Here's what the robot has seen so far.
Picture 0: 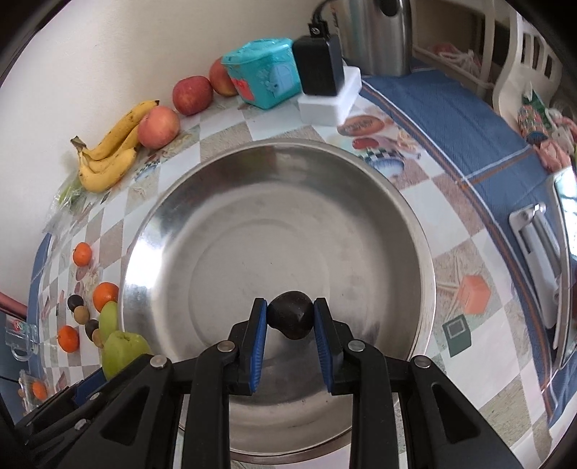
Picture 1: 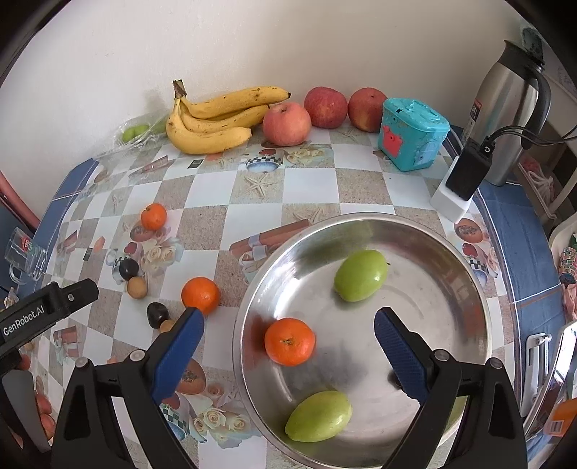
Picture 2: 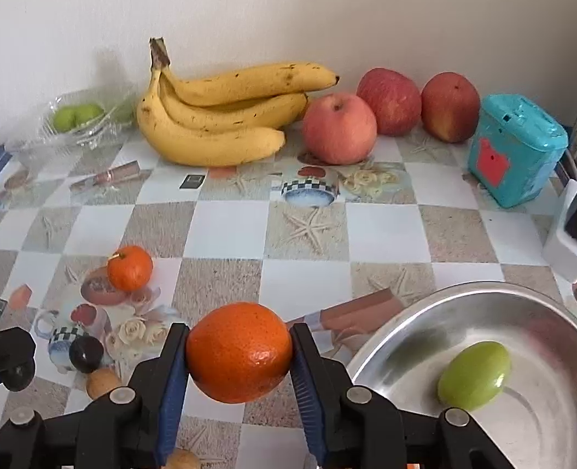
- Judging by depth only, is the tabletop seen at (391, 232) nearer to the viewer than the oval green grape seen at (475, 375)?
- No
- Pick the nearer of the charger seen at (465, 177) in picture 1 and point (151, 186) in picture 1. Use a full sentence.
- Between the charger seen at (465, 177) in picture 1 and point (151, 186) in picture 1, the one closer to the camera is the charger seen at (465, 177) in picture 1.
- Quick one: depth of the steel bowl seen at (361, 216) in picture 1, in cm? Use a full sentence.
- From the lens, the steel bowl seen at (361, 216) in picture 1 is about 19.5 cm away.
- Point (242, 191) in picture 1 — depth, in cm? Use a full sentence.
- The estimated depth of point (242, 191) in picture 1 from the camera is 26.5 cm.
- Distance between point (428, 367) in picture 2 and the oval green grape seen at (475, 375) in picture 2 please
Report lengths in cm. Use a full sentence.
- A straight line from point (428, 367) in picture 2 to the oval green grape seen at (475, 375) in picture 2 would be 3.9 cm long.
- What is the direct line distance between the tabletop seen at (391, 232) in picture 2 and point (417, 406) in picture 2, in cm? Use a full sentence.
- The distance from the tabletop seen at (391, 232) in picture 2 to point (417, 406) in picture 2 is 13.6 cm.
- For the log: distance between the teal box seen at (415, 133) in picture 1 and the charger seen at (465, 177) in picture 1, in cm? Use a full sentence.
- In the real scene, the teal box seen at (415, 133) in picture 1 and the charger seen at (465, 177) in picture 1 are separated by 7.9 cm, point to point.
